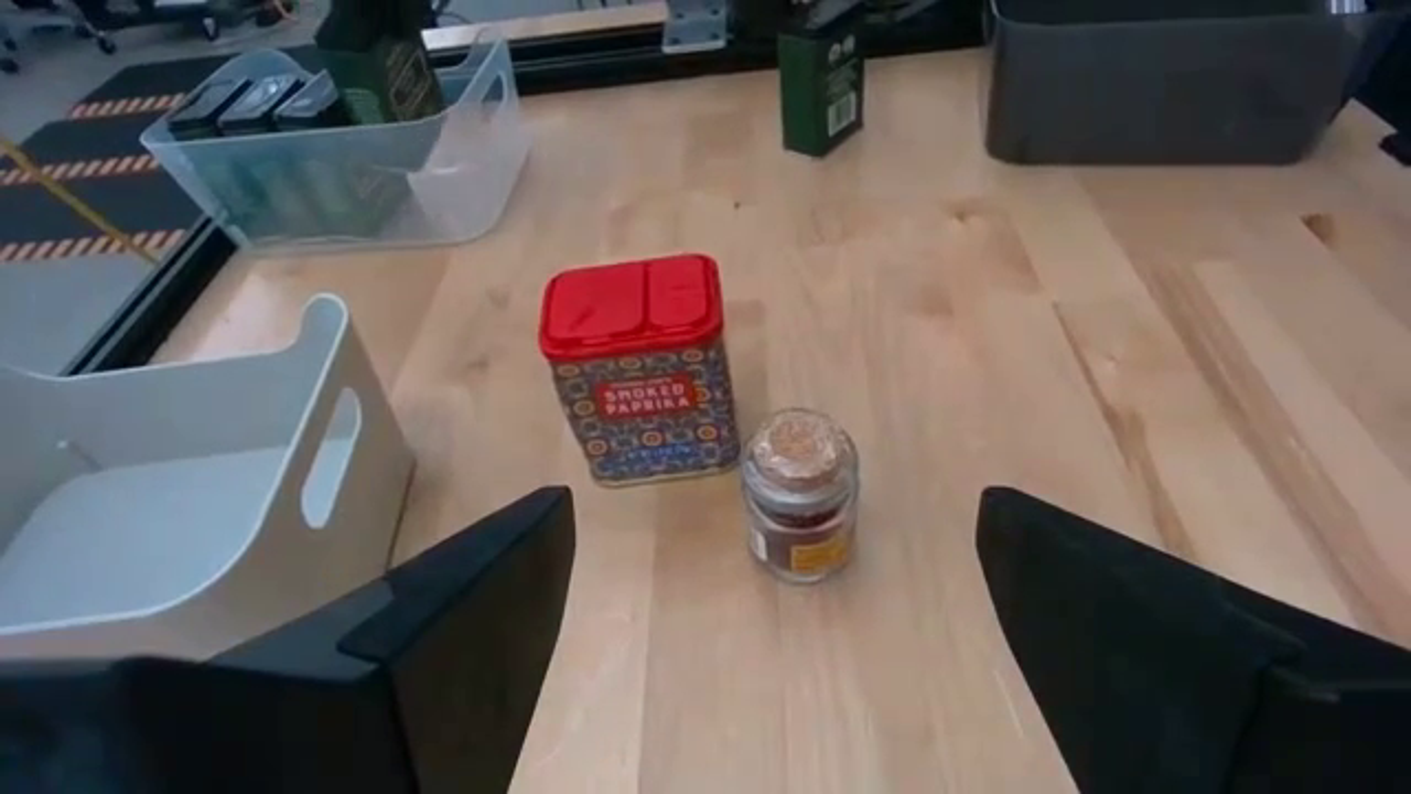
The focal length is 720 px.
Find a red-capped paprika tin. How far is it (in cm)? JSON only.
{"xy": [633, 312], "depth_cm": 25.1}
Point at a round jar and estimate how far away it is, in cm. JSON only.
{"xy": [801, 481], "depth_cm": 22.4}
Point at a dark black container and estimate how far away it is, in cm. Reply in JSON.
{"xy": [1134, 80], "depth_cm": 38.1}
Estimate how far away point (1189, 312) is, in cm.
33.2
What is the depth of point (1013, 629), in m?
0.096
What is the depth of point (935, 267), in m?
0.375
